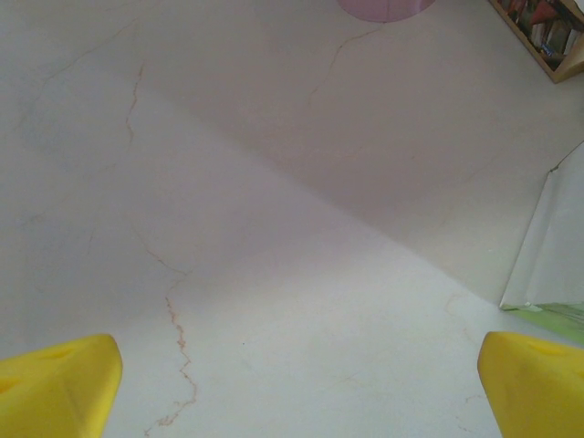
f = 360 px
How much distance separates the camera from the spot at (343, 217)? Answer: About 28.5 cm
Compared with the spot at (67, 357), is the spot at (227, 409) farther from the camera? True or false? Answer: True
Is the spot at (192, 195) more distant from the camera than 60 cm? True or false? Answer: False
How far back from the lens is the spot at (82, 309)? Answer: About 31.3 cm
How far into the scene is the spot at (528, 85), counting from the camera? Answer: About 28.1 cm
